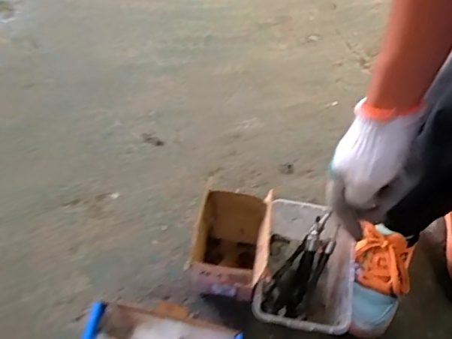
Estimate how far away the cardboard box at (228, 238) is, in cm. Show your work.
Edge pixels: (228, 191), (229, 297)
Physical size ≈ 18.8 cm
Size in pixels = √((229 - 228)² + (297 - 191)²) = 106 px
Focal length ≈ 470 px
Depth = focal length · physical size / size in pixels = 470 · 18.8 / 106 = 83.4 cm
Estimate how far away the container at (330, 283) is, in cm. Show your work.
Edge pixels: (302, 201), (302, 330)
Physical size ≈ 22.4 cm
Size in pixels = 330 - 201 = 129 px
Depth = focal length · physical size / size in pixels = 470 · 22.4 / 129 = 81.6 cm
